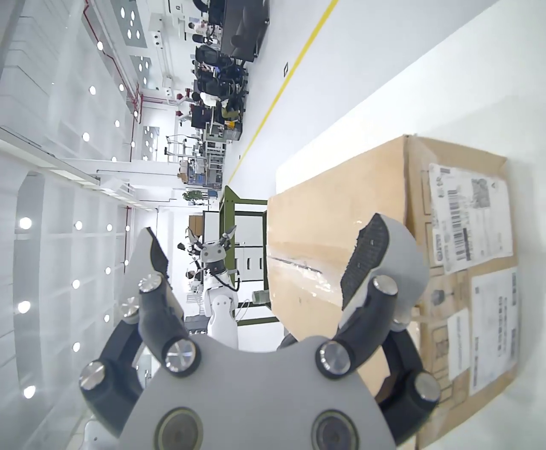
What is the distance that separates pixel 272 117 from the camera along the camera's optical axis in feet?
9.08

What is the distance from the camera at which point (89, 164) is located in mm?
4651

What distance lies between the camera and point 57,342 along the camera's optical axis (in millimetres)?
3735

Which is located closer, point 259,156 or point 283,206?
point 283,206

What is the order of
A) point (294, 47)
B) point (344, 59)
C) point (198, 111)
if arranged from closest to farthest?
1. point (344, 59)
2. point (294, 47)
3. point (198, 111)

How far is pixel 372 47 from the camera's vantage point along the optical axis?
110.9 cm

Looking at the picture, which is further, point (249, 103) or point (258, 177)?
point (249, 103)

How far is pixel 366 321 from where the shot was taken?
0.07 metres

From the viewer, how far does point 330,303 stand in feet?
0.74

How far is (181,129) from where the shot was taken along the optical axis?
5800 mm

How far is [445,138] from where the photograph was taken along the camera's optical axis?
246 millimetres

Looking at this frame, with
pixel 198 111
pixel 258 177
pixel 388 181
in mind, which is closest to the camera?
pixel 388 181

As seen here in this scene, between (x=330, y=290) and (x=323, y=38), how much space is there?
2.16 metres

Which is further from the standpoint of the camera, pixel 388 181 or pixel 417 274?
pixel 388 181

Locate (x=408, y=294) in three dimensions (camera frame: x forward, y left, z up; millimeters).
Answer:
(76, -56, -30)

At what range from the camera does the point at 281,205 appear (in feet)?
1.20

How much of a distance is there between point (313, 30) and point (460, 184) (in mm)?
2338

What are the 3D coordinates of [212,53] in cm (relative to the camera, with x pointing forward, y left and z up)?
(365.2, 98.8, 307.1)

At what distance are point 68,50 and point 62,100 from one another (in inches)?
37.20

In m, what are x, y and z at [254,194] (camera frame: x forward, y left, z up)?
(3.300, 0.183, 0.356)

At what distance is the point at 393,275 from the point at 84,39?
671.4 cm

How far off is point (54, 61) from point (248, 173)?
3995mm

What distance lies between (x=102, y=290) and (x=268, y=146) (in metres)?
5.94
